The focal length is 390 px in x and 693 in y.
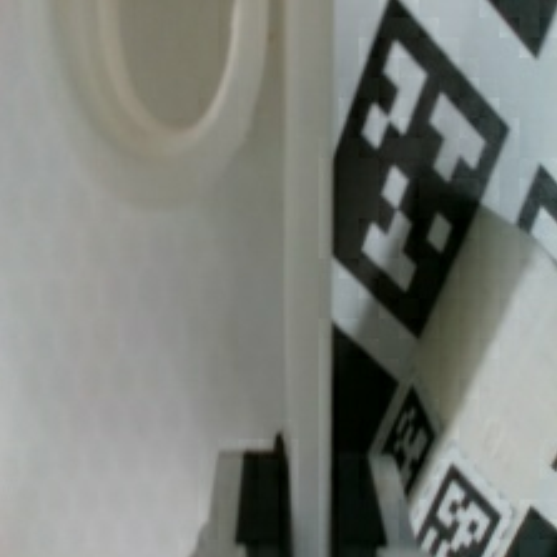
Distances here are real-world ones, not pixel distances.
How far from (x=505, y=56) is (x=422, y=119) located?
28 mm

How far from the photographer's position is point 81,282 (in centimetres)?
12.3

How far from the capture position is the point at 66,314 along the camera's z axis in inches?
4.88

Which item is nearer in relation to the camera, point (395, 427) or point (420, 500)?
point (420, 500)

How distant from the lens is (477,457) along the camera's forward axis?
4.48 inches

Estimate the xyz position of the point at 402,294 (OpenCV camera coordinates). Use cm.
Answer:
(4.3, 0.3, 13.7)

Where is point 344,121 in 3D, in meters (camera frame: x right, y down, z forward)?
(0.022, -0.029, 0.128)

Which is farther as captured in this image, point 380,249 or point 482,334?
point 380,249

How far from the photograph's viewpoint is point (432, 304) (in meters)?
0.138

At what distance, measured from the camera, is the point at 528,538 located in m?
0.155

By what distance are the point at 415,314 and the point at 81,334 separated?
0.362 ft

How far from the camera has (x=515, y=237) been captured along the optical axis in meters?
0.113

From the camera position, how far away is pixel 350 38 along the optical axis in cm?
12.4

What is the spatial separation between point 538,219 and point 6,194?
0.170m

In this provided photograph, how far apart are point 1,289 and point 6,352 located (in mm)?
11

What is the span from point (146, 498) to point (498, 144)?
13.4 centimetres

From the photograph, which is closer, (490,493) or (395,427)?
(490,493)

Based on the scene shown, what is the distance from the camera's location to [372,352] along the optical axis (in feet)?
0.460

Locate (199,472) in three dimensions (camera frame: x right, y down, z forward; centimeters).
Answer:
(-2.6, 3.6, 13.2)

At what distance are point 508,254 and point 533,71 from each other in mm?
41

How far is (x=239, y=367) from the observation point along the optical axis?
127 mm
